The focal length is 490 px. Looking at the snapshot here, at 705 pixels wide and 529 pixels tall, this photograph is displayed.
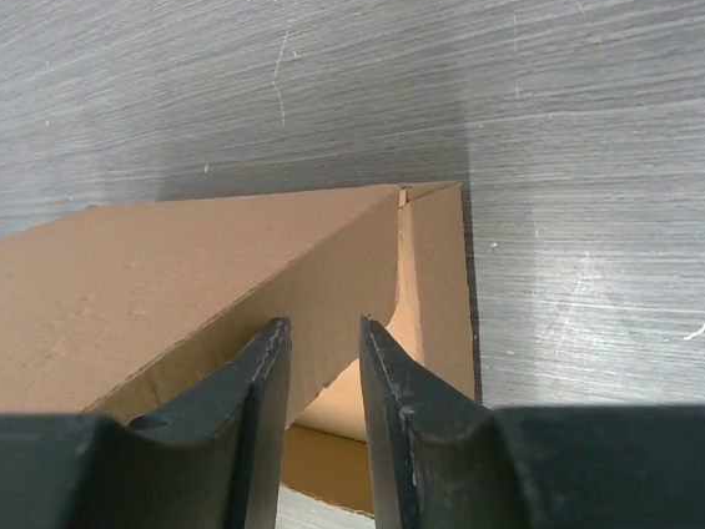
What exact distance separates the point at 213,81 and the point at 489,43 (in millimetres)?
188

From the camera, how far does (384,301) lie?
0.754ft

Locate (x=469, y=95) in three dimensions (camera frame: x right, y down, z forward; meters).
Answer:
(0.061, -0.089, 0.261)

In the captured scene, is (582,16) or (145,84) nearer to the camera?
(582,16)

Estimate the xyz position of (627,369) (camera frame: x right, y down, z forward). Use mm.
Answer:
(143, 55, 261)

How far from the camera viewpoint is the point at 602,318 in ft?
0.852

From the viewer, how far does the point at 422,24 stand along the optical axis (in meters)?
0.262

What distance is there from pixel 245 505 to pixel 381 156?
0.804ft

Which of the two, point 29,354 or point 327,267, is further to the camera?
point 327,267

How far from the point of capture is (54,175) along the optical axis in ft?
1.502

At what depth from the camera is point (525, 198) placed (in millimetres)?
262

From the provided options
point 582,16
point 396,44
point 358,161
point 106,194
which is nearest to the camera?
point 582,16

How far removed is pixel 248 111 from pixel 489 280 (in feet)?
0.630

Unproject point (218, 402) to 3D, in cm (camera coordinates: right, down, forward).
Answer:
(-2.3, 2.3, 8.2)

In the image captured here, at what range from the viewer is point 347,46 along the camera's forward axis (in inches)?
11.22

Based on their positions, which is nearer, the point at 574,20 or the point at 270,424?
the point at 270,424

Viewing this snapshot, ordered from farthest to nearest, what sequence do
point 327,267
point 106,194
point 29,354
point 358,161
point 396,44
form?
point 106,194
point 358,161
point 396,44
point 327,267
point 29,354

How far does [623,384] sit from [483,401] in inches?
3.05

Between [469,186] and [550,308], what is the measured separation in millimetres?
80

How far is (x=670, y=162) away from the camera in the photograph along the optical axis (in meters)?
0.228

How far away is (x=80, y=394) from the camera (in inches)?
4.34

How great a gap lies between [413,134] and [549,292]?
11.5cm

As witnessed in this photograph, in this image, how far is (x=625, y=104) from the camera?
0.230 metres
